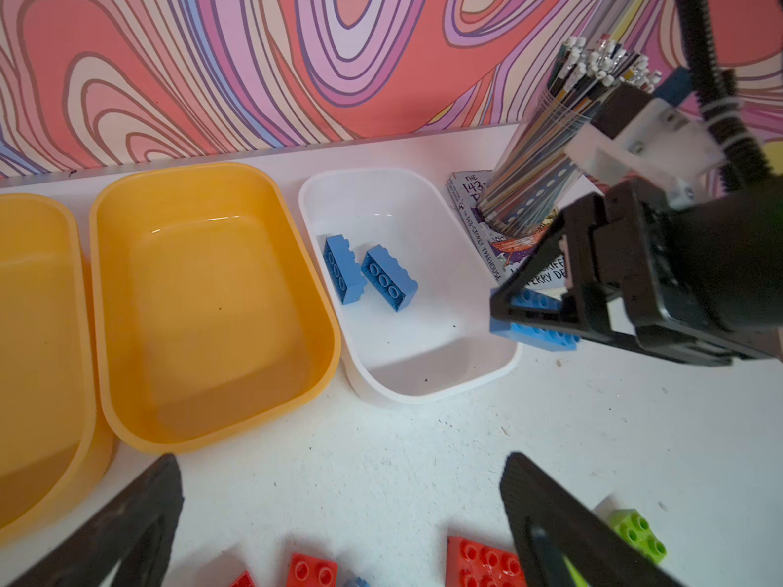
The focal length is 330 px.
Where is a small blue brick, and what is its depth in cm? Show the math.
Pixel: (337, 255)
Endpoints: (331, 236), (356, 300)
Apparent size = √((356 − 331)² + (300 − 236)²) = 69 px
Physical size ≈ 7.0 cm
Depth = focal length × physical size / apparent size = 330 × 7.0 / 69 = 33.5 cm
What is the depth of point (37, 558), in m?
0.212
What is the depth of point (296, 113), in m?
0.478
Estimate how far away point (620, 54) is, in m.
0.309
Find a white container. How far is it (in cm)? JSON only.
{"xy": [420, 353], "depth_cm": 33.7}
